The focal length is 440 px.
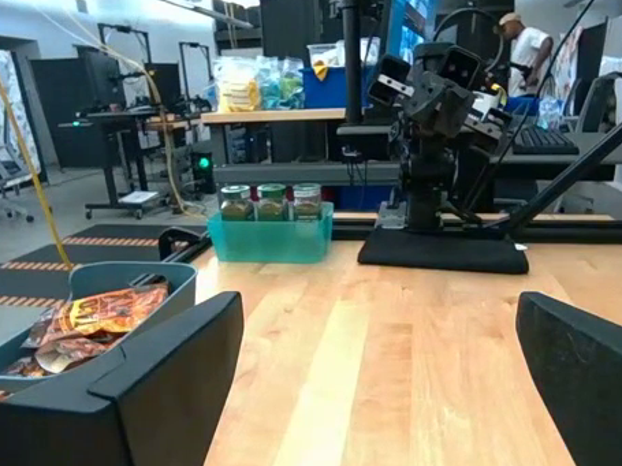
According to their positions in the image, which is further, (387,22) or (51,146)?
(51,146)

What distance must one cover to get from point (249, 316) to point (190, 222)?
12.388 feet

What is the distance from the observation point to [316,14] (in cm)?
268.8

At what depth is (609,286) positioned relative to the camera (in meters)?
0.535

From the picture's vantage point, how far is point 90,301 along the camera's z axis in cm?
44.5

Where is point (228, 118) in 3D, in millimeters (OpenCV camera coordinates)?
(-447, -630, 2477)

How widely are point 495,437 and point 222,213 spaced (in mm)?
507

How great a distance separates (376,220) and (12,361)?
57.1 cm

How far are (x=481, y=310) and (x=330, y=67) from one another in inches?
86.91

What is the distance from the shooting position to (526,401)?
1.142ft

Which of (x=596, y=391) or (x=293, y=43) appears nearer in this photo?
(x=596, y=391)

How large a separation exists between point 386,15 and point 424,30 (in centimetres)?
16.7

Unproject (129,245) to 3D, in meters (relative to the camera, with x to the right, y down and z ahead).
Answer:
(-1.467, 0.102, 3.676)

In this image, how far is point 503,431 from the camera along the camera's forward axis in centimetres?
32.0

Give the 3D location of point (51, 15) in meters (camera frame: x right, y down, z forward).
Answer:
(-3.207, -2.689, 5.689)

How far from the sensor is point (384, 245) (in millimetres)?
701

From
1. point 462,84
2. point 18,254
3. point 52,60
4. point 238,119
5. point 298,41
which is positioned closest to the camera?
point 462,84

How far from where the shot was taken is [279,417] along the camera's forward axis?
1.171 ft

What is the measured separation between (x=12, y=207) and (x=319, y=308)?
5.343 m

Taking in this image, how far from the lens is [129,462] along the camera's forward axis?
62 millimetres

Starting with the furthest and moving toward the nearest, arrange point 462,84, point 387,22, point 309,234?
point 387,22 > point 309,234 > point 462,84

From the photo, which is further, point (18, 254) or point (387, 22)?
point (18, 254)

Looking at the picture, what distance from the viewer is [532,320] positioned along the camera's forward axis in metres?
0.099
